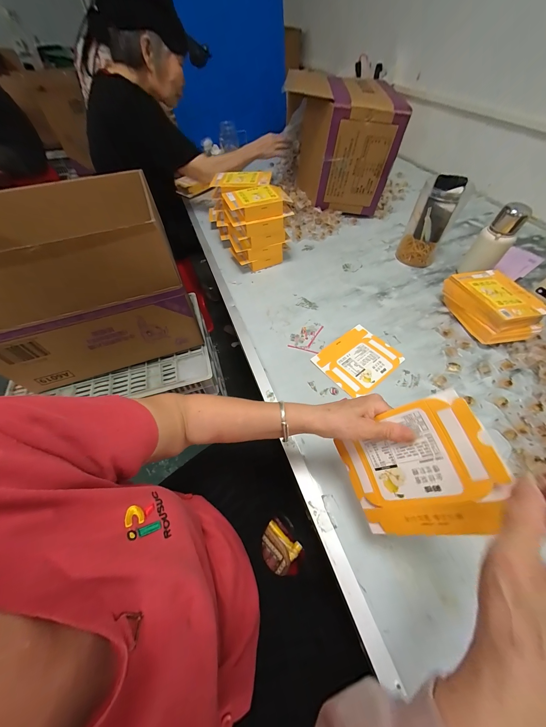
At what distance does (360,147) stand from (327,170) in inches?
4.25

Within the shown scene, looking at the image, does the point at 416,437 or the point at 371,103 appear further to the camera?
the point at 371,103

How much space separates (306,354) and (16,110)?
82.64 inches

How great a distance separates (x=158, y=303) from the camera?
68.0 centimetres

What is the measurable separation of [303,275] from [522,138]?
1.003m

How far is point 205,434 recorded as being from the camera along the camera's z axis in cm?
34.4

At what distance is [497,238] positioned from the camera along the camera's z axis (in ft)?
2.010

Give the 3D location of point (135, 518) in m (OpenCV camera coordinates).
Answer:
(-0.123, 0.139, 0.221)

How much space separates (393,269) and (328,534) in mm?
713

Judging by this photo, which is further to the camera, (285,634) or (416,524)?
(285,634)

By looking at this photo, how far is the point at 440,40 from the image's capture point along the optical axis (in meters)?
1.027

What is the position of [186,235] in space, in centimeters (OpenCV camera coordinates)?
(-36.4, -54.3, 104.5)

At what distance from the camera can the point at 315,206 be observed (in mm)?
922

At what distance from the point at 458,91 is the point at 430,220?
1052 millimetres

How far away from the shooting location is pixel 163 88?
75.9 centimetres

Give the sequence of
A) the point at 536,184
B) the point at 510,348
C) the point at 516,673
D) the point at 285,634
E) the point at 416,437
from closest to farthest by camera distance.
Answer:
the point at 516,673, the point at 416,437, the point at 285,634, the point at 510,348, the point at 536,184

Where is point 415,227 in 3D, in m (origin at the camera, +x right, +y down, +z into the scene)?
(0.410, -0.390, 0.710)

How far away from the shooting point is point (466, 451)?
24.8 centimetres

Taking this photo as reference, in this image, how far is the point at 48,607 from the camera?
14.3cm

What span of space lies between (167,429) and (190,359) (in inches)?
22.26

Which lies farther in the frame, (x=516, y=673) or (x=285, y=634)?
(x=285, y=634)

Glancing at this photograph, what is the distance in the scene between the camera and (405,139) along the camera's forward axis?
113.9 centimetres

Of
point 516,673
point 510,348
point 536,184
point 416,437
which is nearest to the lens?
point 516,673
